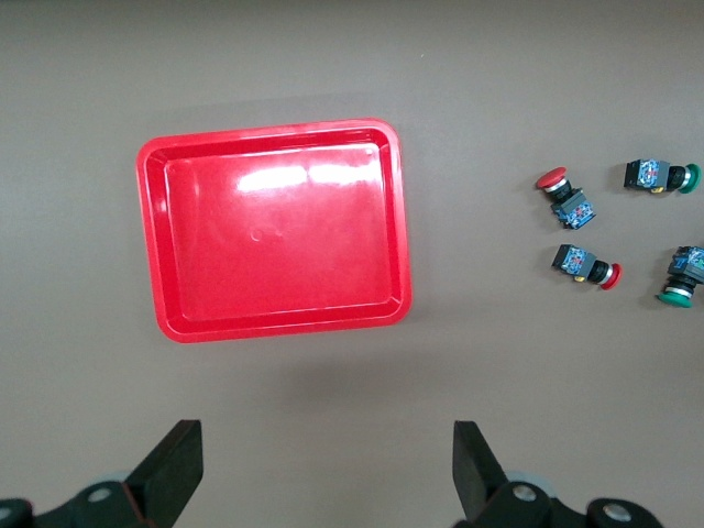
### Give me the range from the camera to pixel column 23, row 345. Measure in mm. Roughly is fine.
It's 582 millimetres away.

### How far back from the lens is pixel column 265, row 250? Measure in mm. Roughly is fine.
571 millimetres.

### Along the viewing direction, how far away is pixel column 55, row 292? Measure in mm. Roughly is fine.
Depth: 575 millimetres.

